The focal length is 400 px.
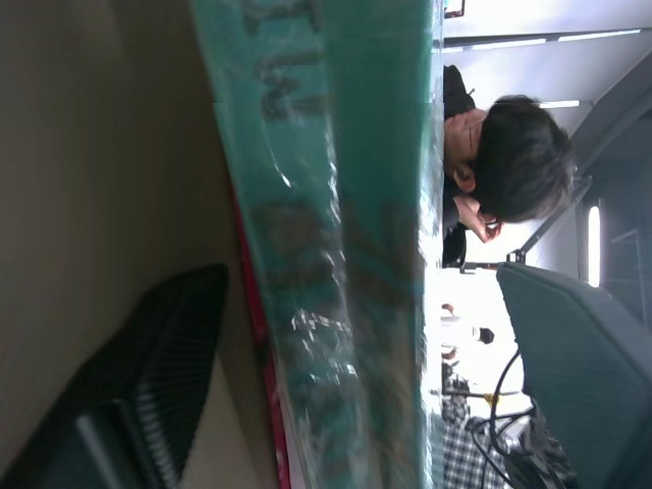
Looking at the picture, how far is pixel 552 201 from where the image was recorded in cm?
83.9

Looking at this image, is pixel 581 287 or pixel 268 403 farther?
pixel 268 403

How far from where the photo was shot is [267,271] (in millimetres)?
89

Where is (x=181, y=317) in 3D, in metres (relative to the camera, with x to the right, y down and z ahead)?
(-0.026, 0.013, 0.072)

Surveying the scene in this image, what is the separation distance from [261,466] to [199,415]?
2.57 inches

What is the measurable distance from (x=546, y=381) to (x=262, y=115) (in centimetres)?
7.7

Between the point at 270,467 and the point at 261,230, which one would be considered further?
the point at 270,467

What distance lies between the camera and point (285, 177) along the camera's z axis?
75 mm

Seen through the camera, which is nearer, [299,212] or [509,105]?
[299,212]

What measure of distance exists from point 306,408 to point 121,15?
97 mm

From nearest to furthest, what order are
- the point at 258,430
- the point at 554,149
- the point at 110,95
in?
1. the point at 110,95
2. the point at 258,430
3. the point at 554,149

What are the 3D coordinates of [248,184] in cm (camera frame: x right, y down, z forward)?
(-1.5, -1.2, 7.8)

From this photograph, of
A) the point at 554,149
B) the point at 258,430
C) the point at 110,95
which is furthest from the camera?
the point at 554,149

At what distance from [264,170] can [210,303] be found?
3.0 cm

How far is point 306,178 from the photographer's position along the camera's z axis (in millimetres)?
75

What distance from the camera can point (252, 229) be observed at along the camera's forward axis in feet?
0.28

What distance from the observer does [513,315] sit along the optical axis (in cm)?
9.3

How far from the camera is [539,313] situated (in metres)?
0.08

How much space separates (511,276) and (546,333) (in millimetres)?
17

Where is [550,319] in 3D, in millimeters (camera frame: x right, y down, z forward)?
(44, 14, 79)

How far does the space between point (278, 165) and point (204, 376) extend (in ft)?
0.15

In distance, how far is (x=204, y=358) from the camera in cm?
8.2

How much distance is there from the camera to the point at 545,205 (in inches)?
33.14
